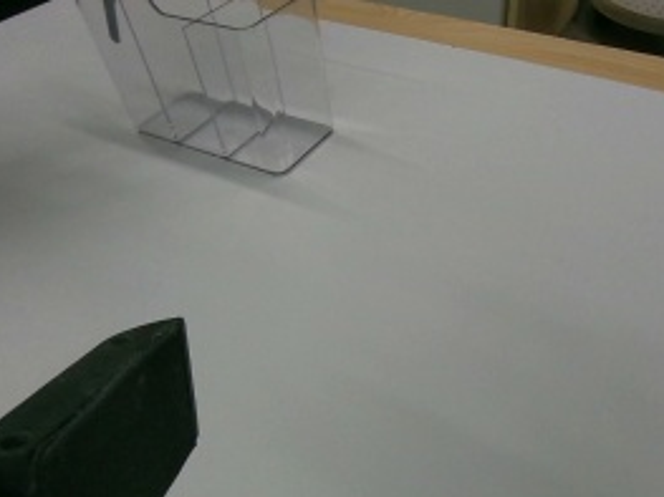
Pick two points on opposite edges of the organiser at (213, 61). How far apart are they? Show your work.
Real size: about 13.1 cm
Edges: (117, 87), (326, 87)
Size in pixels = 326 - 117 = 209 px
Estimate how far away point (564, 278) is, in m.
0.259
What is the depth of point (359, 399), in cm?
22.0
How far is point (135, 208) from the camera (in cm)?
31.0
